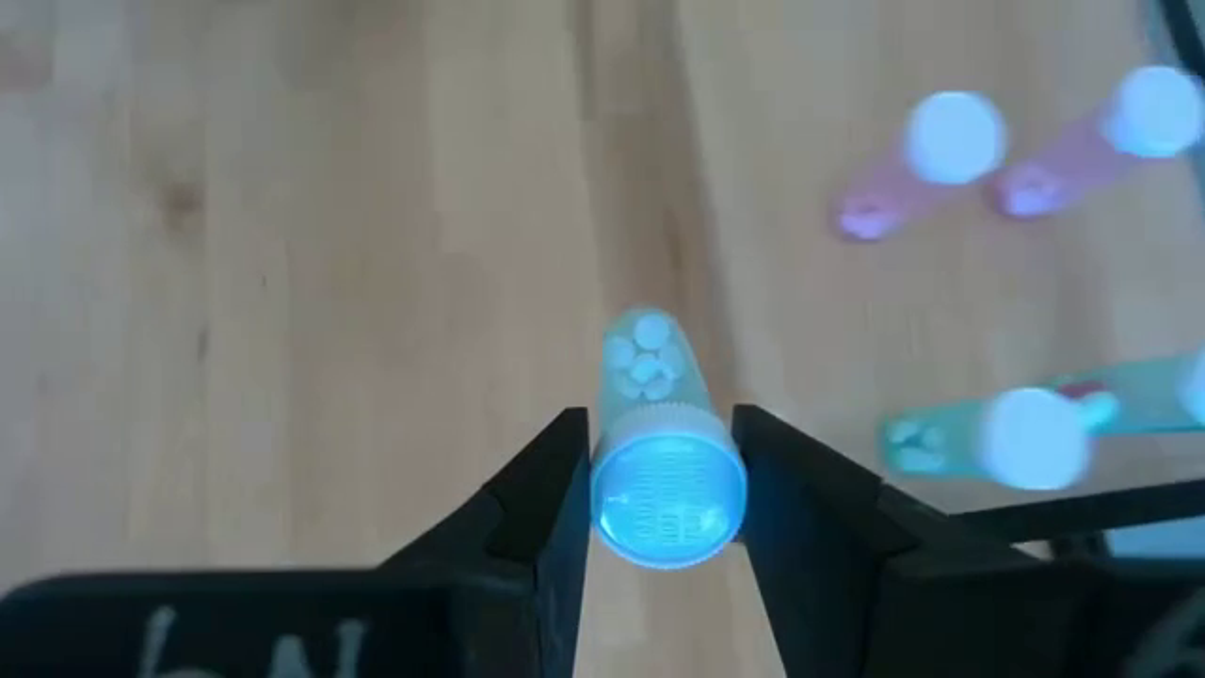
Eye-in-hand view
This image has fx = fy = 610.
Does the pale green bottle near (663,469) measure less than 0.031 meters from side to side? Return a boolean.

True

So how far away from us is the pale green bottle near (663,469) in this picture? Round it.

0.09 meters.

